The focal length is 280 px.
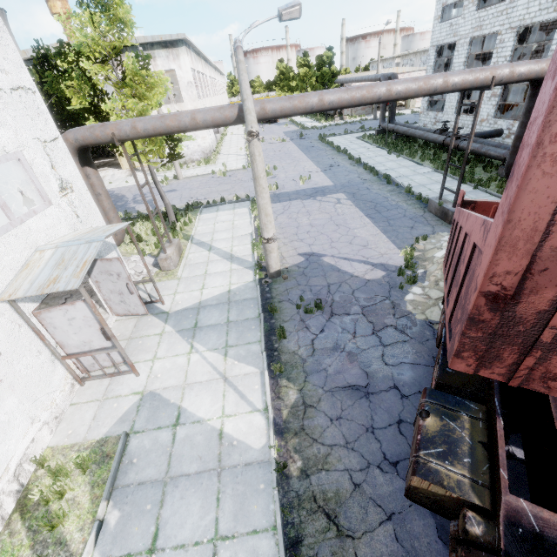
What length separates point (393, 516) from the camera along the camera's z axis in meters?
4.38

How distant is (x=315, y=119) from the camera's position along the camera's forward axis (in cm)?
4656

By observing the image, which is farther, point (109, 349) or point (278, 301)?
point (278, 301)

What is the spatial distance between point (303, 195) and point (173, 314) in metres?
11.3

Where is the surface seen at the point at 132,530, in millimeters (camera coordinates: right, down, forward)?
(-2419, 4181, 4621)

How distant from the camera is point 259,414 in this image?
6.00 metres

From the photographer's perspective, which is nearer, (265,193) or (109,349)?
(109,349)

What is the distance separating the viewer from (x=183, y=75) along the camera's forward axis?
2536cm

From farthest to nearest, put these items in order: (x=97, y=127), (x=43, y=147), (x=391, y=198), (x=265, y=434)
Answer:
(x=391, y=198) → (x=97, y=127) → (x=43, y=147) → (x=265, y=434)

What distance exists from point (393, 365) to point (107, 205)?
1146 cm

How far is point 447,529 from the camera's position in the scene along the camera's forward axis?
4.18 m

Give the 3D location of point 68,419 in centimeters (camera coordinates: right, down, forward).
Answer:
(-488, 326, 646)

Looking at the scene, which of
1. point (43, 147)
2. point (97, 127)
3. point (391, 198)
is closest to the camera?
point (43, 147)

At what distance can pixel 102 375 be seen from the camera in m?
7.11

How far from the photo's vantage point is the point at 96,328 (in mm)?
6801

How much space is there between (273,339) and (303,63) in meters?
59.5

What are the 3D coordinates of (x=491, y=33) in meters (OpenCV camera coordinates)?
(15.14, -17.43, 19.81)

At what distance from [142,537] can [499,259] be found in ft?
20.7

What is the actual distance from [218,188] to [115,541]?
19.6 m

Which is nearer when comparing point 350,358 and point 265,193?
point 350,358

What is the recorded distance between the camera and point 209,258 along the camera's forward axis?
12.0 metres

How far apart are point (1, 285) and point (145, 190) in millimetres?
19428

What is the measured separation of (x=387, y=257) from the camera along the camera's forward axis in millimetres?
10406
